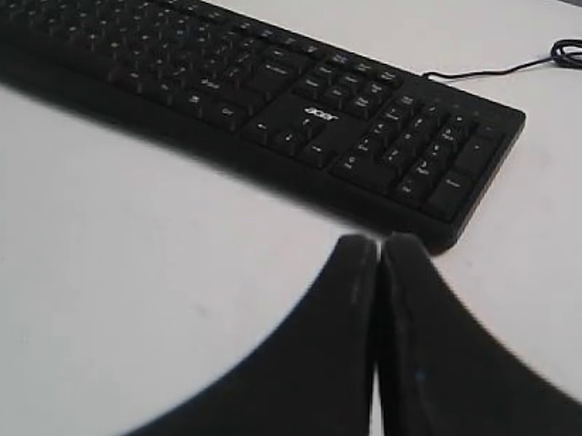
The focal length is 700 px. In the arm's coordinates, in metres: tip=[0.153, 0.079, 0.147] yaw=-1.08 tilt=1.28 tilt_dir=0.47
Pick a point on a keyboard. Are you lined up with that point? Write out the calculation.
Keyboard: at (390, 147)
Going straight down, the gripper lands: below the image
Gap right in the image ≈ 0.027 m
Gap up in the image ≈ 0.242 m
Image right, in the arm's axes = (cos(yaw), sin(yaw)) = (cos(-1.08), sin(-1.08)) = (0.471, -0.882)
Image up, in the arm's axes = (-sin(yaw), cos(yaw)) = (0.882, 0.471)
Move = gap right × image right + gap up × image up = 0.027 × (0.471, -0.882) + 0.242 × (0.882, 0.471) = (0.226, 0.090) m
Target = tip + move = (0.153, 0.079) + (0.226, 0.090) = (0.379, 0.169) m
Length of the move = √(0.226² + 0.090²) = 0.243 m
Lined up (within 0.02 m)? 0.243 ≥ 0.02, so no
